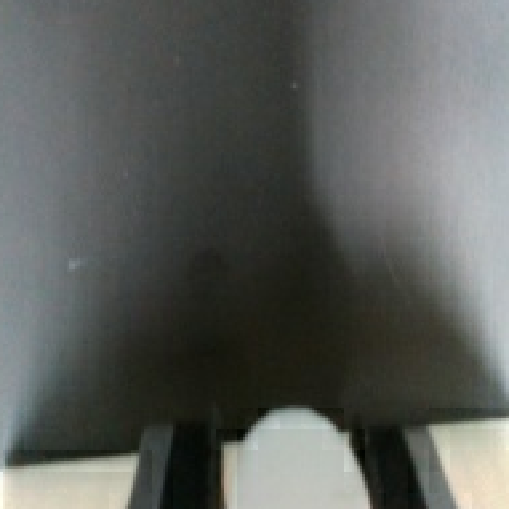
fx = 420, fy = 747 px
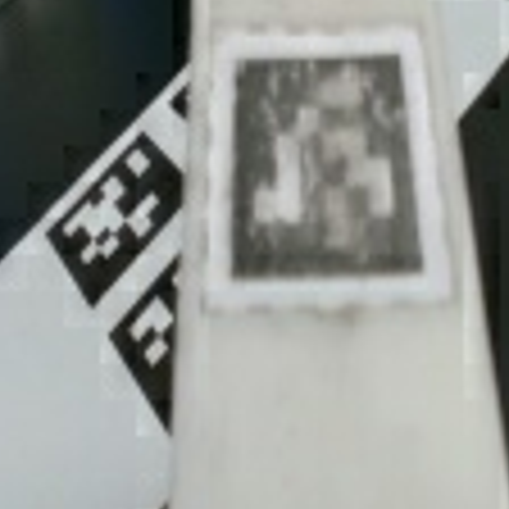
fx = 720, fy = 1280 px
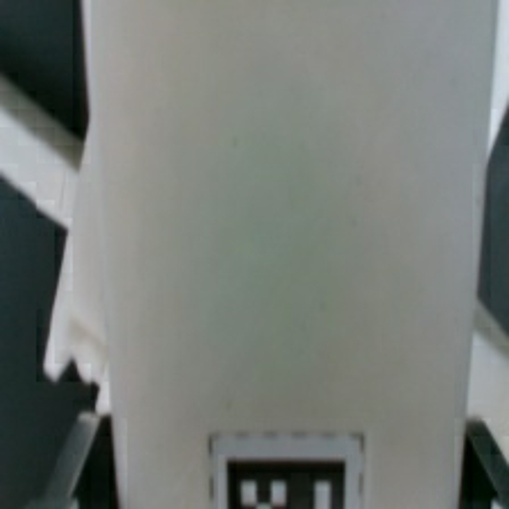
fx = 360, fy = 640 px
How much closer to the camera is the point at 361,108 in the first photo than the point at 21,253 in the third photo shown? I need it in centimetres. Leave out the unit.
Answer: 16.3
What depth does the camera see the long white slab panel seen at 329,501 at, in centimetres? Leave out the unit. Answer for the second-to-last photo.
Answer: 7.1
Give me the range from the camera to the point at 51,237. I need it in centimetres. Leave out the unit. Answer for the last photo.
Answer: 23.5
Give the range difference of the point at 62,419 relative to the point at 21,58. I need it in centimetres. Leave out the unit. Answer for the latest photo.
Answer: 4.3
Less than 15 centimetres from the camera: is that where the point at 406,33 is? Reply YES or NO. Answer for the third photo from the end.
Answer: YES
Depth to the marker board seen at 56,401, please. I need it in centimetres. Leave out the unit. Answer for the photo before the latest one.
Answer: 24.4
